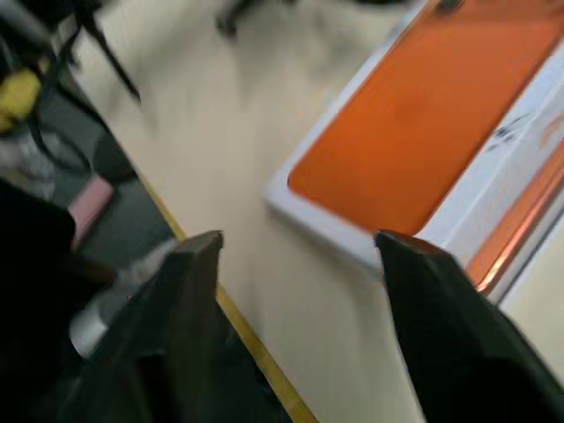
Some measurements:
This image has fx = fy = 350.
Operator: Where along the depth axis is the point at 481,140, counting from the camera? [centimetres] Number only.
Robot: 12.9
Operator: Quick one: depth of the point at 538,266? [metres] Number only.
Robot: 0.127
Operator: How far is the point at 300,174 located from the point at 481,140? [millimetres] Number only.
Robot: 76
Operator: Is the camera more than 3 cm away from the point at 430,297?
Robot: yes
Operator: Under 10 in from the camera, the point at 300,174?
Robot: yes
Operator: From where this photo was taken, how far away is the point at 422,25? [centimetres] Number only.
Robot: 17.1
